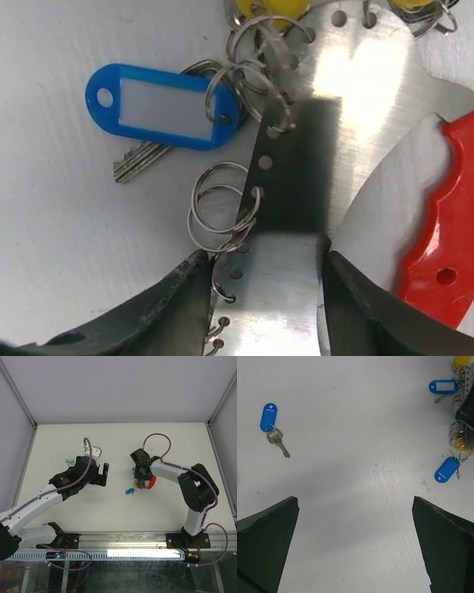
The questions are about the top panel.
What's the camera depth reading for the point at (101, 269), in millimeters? 160 millimeters
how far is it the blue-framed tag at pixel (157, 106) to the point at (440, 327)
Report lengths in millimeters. 102 millimeters
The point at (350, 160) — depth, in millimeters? 129 millimeters
